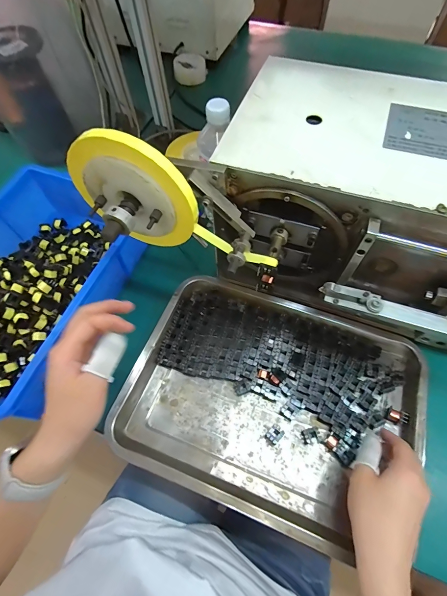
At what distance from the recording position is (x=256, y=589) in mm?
386

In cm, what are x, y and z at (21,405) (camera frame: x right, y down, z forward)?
(-23.4, 12.4, 34.9)

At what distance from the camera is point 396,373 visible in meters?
0.43

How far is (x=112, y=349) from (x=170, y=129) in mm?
580

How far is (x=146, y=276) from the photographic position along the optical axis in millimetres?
519

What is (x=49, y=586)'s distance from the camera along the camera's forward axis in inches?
11.25

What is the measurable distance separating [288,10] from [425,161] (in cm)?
236.4

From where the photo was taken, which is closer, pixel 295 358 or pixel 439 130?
pixel 439 130

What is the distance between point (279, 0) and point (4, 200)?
2.26 metres

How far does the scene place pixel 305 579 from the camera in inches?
17.45

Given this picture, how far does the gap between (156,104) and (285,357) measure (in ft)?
1.90

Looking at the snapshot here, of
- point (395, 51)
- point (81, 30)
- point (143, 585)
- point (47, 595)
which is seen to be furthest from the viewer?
point (395, 51)

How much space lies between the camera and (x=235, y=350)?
451mm

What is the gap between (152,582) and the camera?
0.34 metres

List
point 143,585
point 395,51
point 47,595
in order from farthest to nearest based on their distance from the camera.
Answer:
point 395,51 > point 143,585 > point 47,595

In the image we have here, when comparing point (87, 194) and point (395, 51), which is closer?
point (87, 194)

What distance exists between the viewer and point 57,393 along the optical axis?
278mm

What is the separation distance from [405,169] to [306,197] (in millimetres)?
97

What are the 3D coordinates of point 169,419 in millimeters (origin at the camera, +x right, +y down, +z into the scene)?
(-75, 168, 415)

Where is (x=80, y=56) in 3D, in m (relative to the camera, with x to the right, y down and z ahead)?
(-0.264, -0.448, 0.558)

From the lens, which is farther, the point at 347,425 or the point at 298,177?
the point at 347,425

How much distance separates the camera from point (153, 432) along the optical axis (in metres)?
0.41
